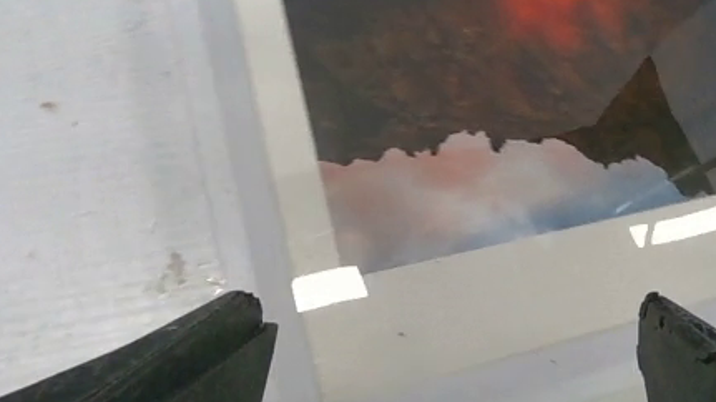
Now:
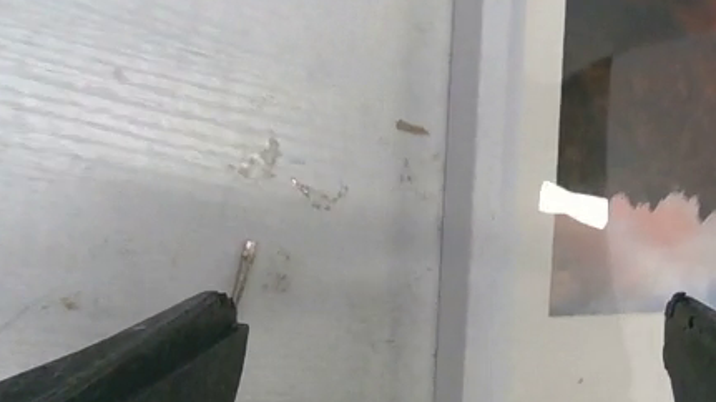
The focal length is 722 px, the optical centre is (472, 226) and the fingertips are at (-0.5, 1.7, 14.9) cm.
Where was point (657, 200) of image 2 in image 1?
[436, 145]
